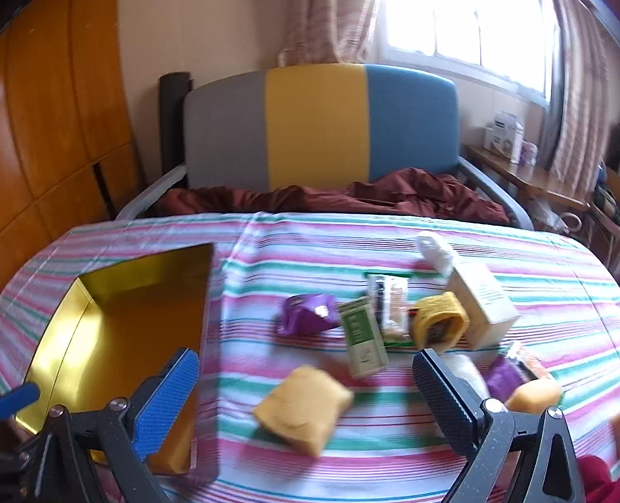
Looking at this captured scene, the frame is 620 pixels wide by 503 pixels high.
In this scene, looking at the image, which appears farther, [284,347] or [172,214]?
[172,214]

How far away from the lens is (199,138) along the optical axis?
0.87 meters

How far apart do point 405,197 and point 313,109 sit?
1.605 feet

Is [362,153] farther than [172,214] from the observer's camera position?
Yes

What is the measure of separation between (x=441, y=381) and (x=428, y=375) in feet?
0.03

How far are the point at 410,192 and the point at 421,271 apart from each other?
1.148ft

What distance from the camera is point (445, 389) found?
71 mm

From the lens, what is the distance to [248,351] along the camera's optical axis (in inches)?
10.23

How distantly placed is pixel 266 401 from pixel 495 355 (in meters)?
0.26

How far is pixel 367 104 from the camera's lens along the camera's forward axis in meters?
0.83

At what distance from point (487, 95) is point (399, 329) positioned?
1.51 m

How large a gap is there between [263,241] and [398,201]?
37.2 cm

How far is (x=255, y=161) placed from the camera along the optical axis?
0.91m

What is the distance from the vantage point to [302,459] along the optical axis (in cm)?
16.6

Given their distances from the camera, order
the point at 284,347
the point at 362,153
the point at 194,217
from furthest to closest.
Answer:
the point at 362,153, the point at 194,217, the point at 284,347

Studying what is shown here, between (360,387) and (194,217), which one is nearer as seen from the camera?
(360,387)

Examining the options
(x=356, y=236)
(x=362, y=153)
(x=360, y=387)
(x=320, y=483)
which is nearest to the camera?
(x=320, y=483)

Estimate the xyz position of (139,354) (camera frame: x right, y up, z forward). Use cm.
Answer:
(-21.4, -12.5, 25.1)

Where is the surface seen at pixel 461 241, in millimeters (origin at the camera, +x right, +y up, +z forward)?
(279, 24, 416)

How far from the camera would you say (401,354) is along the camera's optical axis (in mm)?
249

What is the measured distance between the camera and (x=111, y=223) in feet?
1.99

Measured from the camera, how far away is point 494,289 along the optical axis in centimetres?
25.4

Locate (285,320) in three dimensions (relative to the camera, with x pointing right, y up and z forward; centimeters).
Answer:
(-2.7, -7.6, 27.7)
